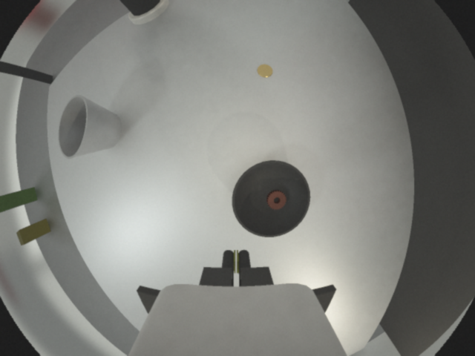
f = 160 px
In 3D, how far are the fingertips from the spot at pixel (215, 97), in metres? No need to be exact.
roughly 0.20m
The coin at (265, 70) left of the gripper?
No
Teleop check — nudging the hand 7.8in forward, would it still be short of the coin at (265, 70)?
No
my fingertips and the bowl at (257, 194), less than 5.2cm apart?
No
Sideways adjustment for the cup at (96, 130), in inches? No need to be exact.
Probably 7in left.
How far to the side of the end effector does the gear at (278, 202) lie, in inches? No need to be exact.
Just about 2in right.
